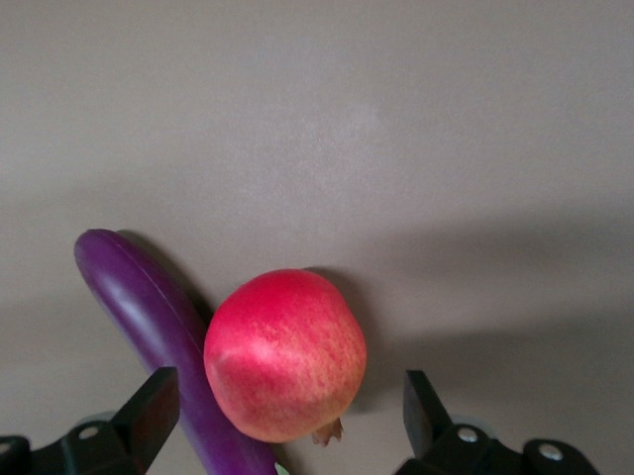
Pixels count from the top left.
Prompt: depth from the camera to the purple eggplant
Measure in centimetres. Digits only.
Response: 21.0

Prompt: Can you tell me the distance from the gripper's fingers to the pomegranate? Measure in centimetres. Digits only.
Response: 1.9

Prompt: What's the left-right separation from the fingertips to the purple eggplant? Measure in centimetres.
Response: 8.2 left

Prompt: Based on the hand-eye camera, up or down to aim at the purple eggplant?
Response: up

